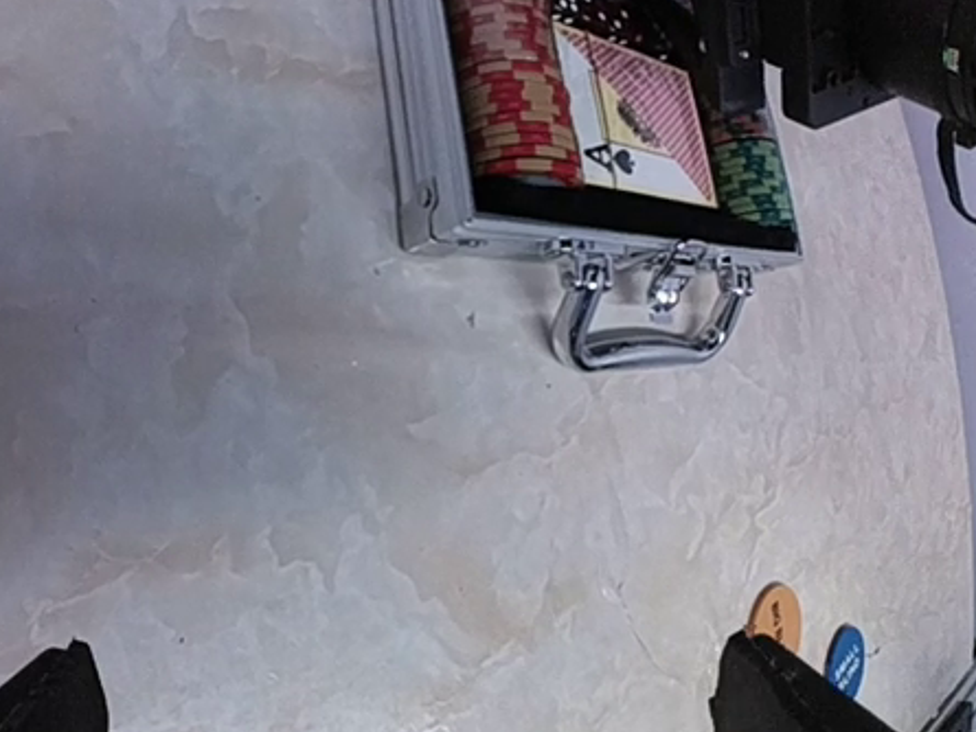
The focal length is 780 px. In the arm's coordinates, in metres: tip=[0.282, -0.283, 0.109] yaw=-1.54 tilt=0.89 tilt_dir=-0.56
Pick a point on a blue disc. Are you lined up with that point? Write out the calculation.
Blue disc: pixel (845, 665)
Going straight down, the gripper lands at: (169, 607)
Error right in the image ≈ 0.362 m
Error up in the image ≈ -0.084 m
Image right, in the arm's axes = (cos(yaw), sin(yaw)) = (cos(-1.54), sin(-1.54)) = (0.031, -1.000)
Image up, in the arm's axes = (-sin(yaw), cos(yaw)) = (1.000, 0.031)
Move = error right * image right + error up * image up = 0.362 * (0.031, -1.000) + (-0.084) * (1.000, 0.031) = (-0.073, -0.365) m
Target = tip + move = (0.282, -0.283) + (-0.073, -0.365) = (0.209, -0.648) m
Distance to move = sqrt((-0.073)^2 + (-0.365)^2) = 0.372 m
Lined up (within 0.02 m)? 0.372 >= 0.02, so no
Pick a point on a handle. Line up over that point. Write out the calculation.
Handle: pixel (621, 347)
Going straight down, the gripper lands at: (169, 607)
Error right in the image ≈ 0.160 m
Error up in the image ≈ 0.079 m
Image right, in the arm's axes = (cos(yaw), sin(yaw)) = (cos(-1.54), sin(-1.54)) = (0.031, -1.000)
Image up, in the arm's axes = (-sin(yaw), cos(yaw)) = (1.000, 0.031)
Move = error right * image right + error up * image up = 0.160 * (0.031, -1.000) + 0.079 * (1.000, 0.031) = (0.084, -0.158) m
Target = tip + move = (0.282, -0.283) + (0.084, -0.158) = (0.366, -0.441) m
Distance to move = sqrt(0.084^2 + (-0.158)^2) = 0.179 m
Lined up before the move (within 0.02 m)? 0.179 >= 0.02, so no
